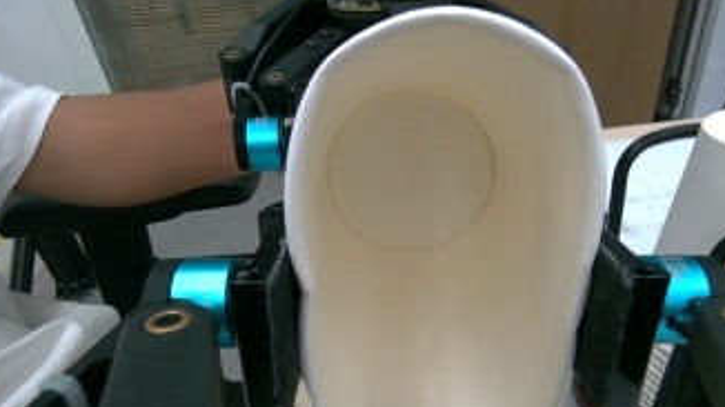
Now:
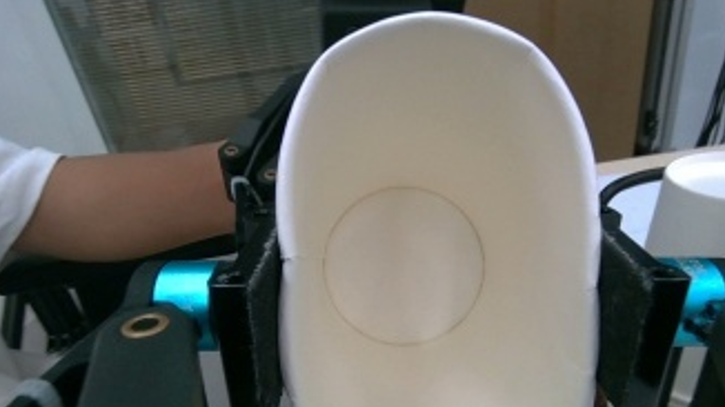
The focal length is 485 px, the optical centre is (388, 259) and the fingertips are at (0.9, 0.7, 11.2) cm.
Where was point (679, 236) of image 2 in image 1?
[714, 193]
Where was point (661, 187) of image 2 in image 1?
[695, 141]
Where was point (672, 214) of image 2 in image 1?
[707, 170]
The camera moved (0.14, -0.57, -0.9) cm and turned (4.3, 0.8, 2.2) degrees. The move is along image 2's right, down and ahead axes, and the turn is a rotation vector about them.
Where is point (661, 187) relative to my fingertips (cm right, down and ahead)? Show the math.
Match in image 1: (695, 141)
Lens distortion: small
Corrected for the turn = (695, 141) rotated by (-4.3, -0.8, -2.2) degrees = (677, 169)
Parallax in y = 169 - 187 = -18 px
Pixels from centre = 169 - 259 = -90 px
Depth = (focal length * move down - pixels from centre * move ahead) / parallax = (485 * (-0.57) - (-90) * (-0.9)) / (-18) = (-276.45 - 81) / (-18) = -357.45 / (-18) = 19.9 cm
Right of the camera = (x - centre x) * depth / focal length = (661 - 388) * 19.9 / 485 = 11.2 cm
Down from the camera = (y - centre y) * depth / focal length = (187 - 259) * 19.9 / 485 = -3.0 cm
From the fingertips = (right, down, depth) - fingertips = (11.2, -3.0, 19.9) - (0.9, 0.7, 11.2) = (10.3, -3.7, 8.7) cm
Would closing now pinch that exact spot? no
